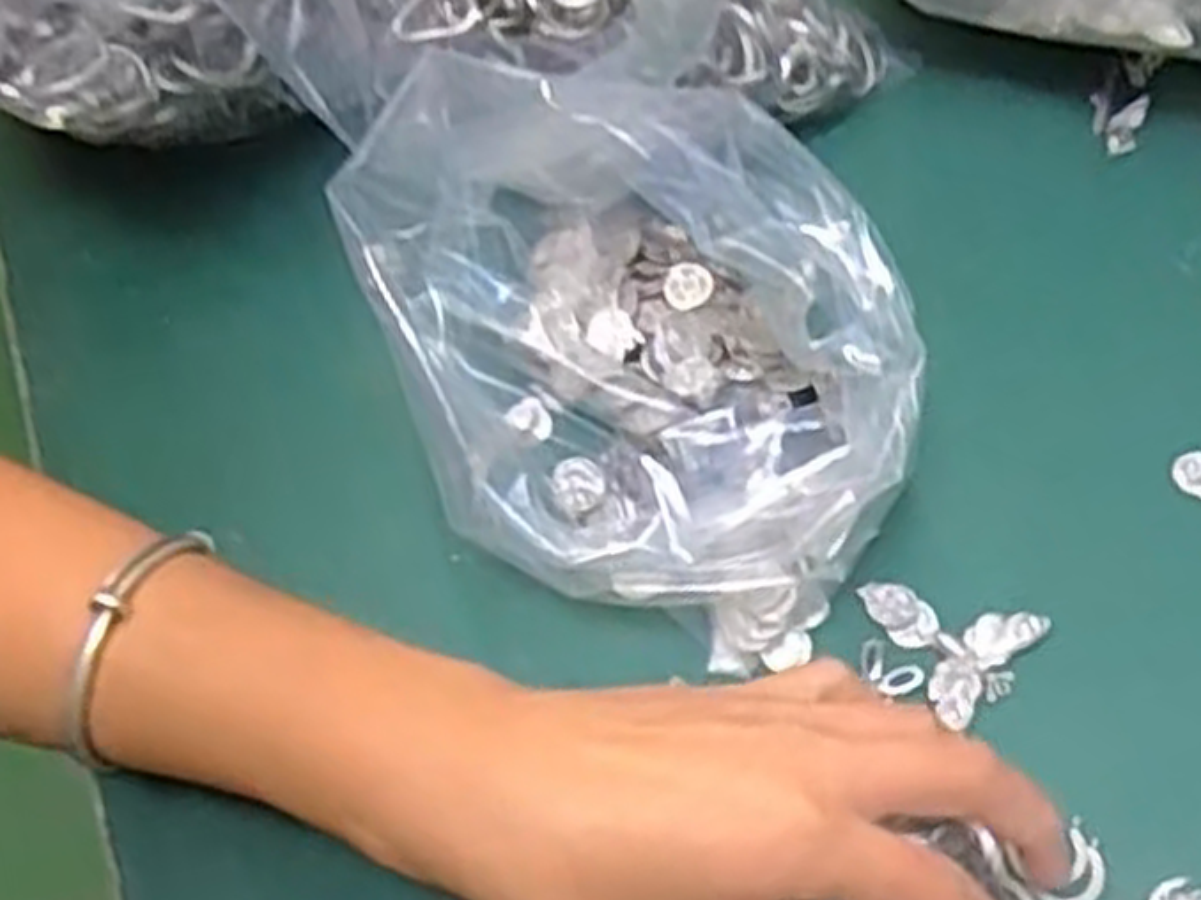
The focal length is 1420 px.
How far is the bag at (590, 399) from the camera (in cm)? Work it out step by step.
Edges: (714, 90), (714, 671)
Physical size ≈ 16.0 cm
Size in the image = 671 − 90 = 581 px
Distance from the camera = focal length × physical size ÷ size in the image = 1420 × 16.0 ÷ 581 = 39.1 cm
